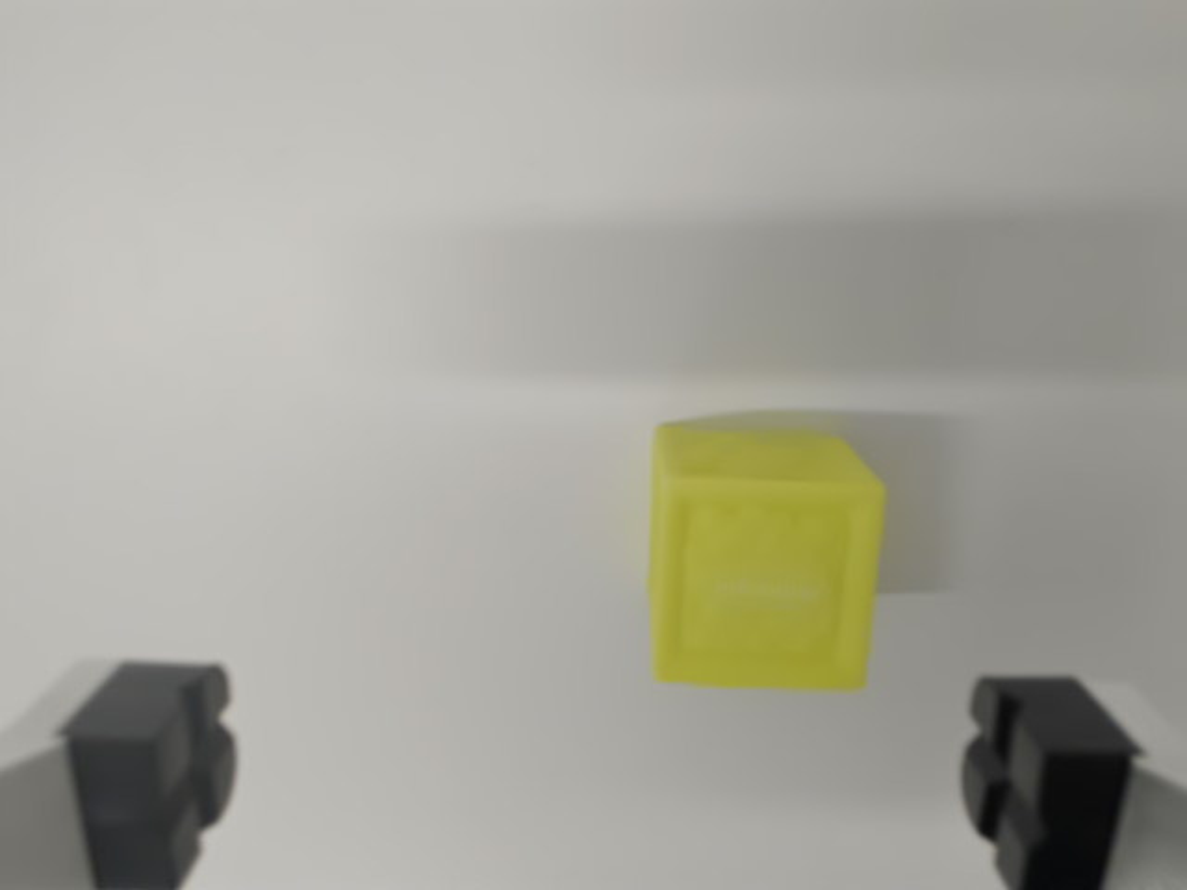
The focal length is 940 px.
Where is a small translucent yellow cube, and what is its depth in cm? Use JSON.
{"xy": [765, 514], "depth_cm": 22.7}
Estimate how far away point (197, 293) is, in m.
0.264
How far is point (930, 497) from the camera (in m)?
0.276
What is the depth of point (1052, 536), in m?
0.279
